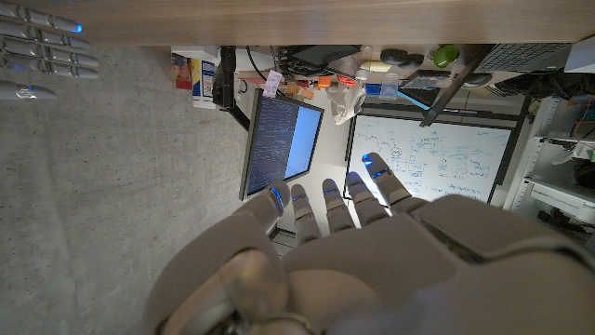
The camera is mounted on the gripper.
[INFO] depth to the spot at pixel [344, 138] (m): 2.18
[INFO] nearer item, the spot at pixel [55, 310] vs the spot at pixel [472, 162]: spot at pixel [55, 310]
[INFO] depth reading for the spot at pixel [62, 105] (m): 0.71
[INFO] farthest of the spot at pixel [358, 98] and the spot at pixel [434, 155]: spot at pixel [434, 155]
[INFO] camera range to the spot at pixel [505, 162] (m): 1.58
